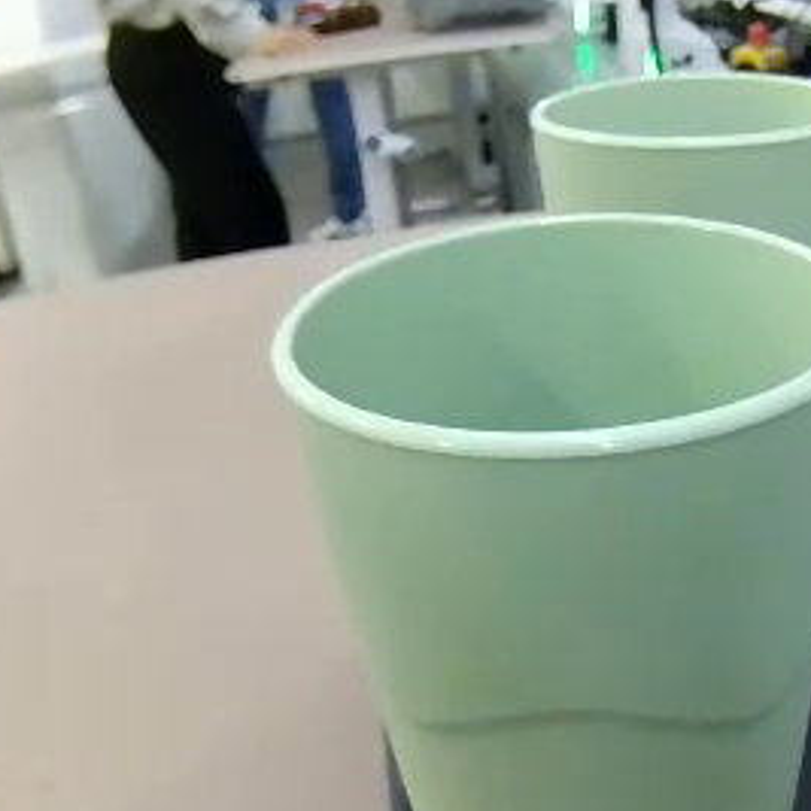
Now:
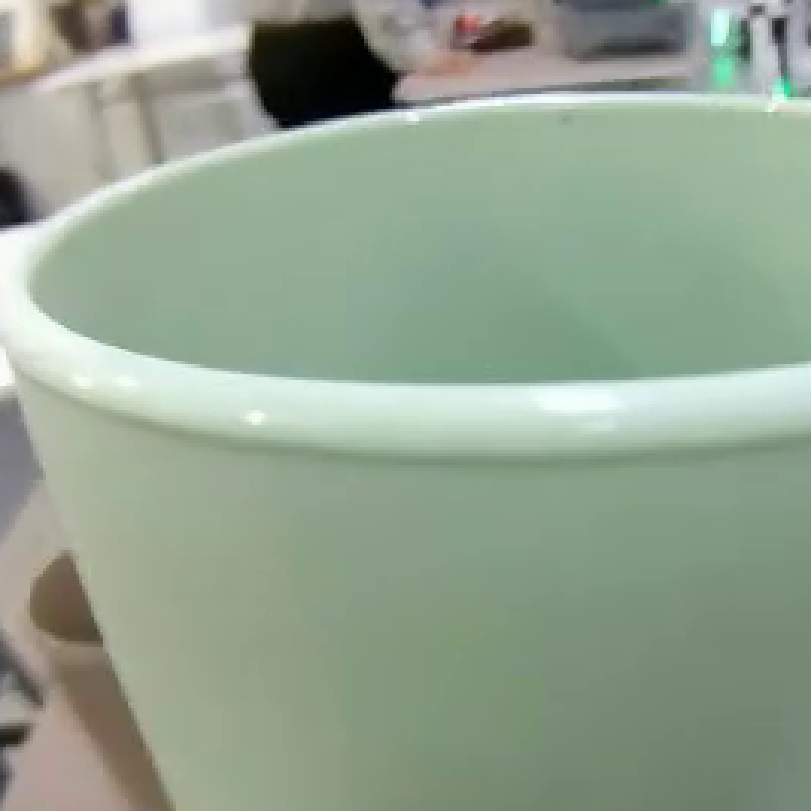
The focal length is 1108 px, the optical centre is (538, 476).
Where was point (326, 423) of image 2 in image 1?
moved
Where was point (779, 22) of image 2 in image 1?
out of view
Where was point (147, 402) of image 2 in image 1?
moved
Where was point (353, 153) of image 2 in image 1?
moved
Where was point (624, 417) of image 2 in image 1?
moved
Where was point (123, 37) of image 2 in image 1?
out of view
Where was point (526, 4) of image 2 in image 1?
out of view
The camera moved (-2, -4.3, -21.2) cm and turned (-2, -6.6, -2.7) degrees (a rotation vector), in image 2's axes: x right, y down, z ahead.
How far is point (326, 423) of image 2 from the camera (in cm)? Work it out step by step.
Match in image 1: it moved, so can't triangulate
Depth by eye ≈ 5.1 cm
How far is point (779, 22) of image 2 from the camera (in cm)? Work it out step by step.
Match in image 1: out of view, so can't triangulate
Depth by eye ≈ 202.6 cm
